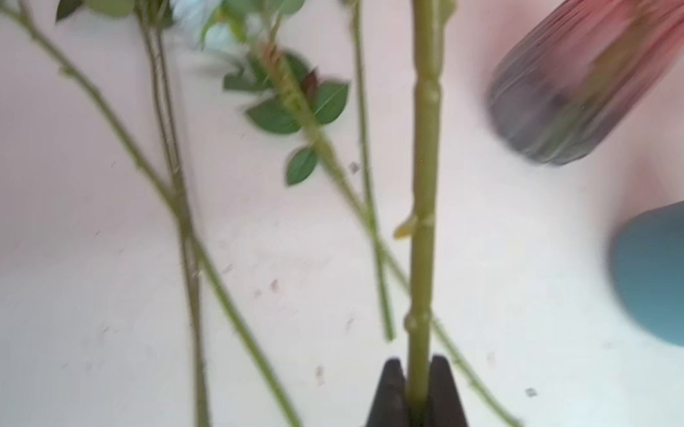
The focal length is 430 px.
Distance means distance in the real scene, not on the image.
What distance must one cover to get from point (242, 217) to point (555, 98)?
24.2cm

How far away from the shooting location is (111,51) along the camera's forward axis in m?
0.365

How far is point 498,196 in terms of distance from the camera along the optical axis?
347 millimetres

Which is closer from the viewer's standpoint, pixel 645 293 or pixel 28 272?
pixel 645 293

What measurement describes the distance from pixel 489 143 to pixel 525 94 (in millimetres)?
61

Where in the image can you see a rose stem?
[430, 31]

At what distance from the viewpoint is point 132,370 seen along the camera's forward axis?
1.034 ft

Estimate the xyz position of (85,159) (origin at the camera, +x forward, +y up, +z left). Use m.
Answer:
(0.344, 0.040, 0.184)

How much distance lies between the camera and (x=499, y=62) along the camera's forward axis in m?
0.377

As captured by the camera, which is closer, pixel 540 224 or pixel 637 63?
pixel 637 63

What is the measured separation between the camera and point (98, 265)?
12.93 inches

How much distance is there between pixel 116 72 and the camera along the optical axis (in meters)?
0.361

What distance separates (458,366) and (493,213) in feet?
0.366

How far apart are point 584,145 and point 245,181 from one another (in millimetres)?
257

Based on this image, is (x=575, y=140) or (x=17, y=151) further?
(x=17, y=151)

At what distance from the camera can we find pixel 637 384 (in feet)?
1.042

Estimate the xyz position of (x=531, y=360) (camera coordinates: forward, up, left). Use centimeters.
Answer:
(32.0, -10.0, -14.1)

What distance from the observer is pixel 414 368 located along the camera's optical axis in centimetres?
9.3
